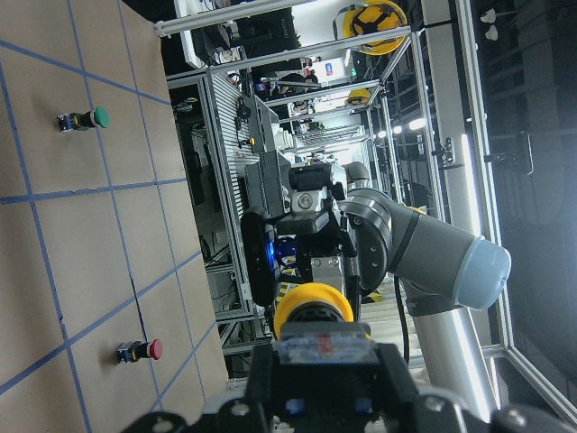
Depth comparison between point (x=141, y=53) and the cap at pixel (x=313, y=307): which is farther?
Looks like point (x=141, y=53).

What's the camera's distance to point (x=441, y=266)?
Somewhere near 42.4 centimeters.

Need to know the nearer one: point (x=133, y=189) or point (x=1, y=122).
Point (x=1, y=122) is closest.

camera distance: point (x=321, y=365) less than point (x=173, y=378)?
Yes.

